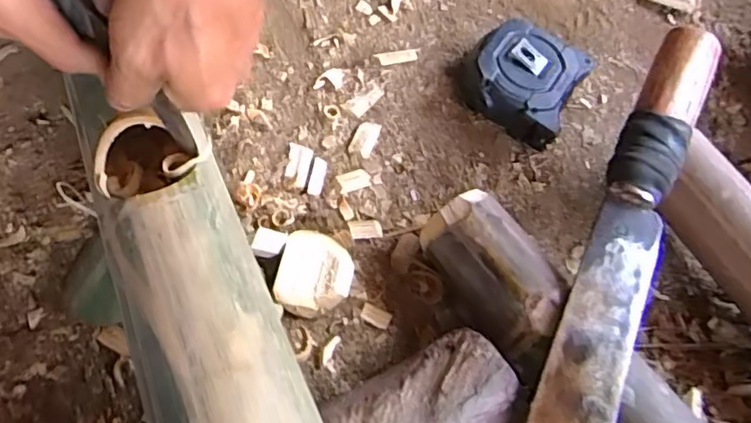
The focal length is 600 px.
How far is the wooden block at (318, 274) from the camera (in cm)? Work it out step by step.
Edges: (310, 230), (310, 318)
Real size ~ 5.8 cm
Size in the image = 318 - 230 = 88 px
Depth = focal length * real size / size in the image = 600 * 5.8 / 88 = 39.5 cm
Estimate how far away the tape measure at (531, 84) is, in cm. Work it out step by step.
Edges: (455, 69), (560, 128)
Real size ~ 9.1 cm
Size in the image = sqrt((560 - 455)**2 + (128 - 69)**2) = 120 px
Depth = focal length * real size / size in the image = 600 * 9.1 / 120 = 45.5 cm
